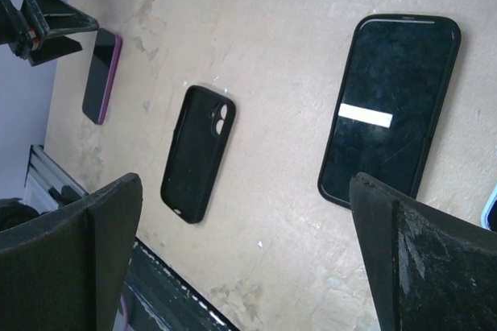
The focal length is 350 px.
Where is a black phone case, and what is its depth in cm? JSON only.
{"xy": [196, 147], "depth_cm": 40.6}
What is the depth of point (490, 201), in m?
0.213
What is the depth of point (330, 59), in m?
0.301
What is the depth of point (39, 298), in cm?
7.6
